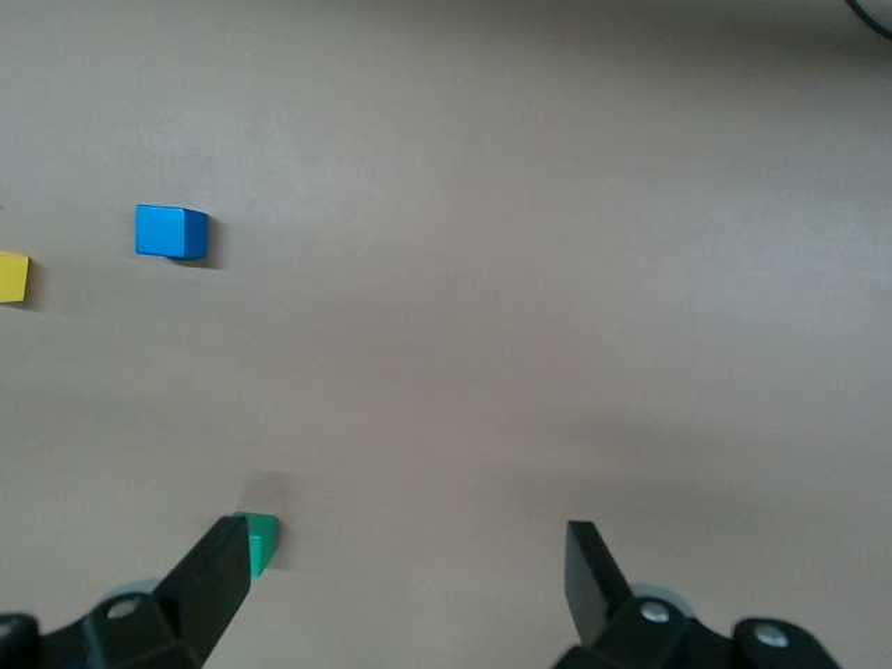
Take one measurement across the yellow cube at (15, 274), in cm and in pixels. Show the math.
Actual size ≈ 5.2 cm
Endpoints: (15, 254), (15, 303)
Size in pixels = 303 − 254 = 49 px
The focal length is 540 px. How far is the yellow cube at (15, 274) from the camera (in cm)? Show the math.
Depth = focal length × actual size ÷ size in pixels = 540 × 5.2 ÷ 49 = 57.3 cm
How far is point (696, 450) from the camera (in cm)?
61.7
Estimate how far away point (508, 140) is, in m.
0.57
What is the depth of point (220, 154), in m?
0.57
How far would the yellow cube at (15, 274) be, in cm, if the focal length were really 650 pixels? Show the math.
Depth = focal length × actual size ÷ size in pixels = 650 × 5.2 ÷ 49 = 69.0 cm
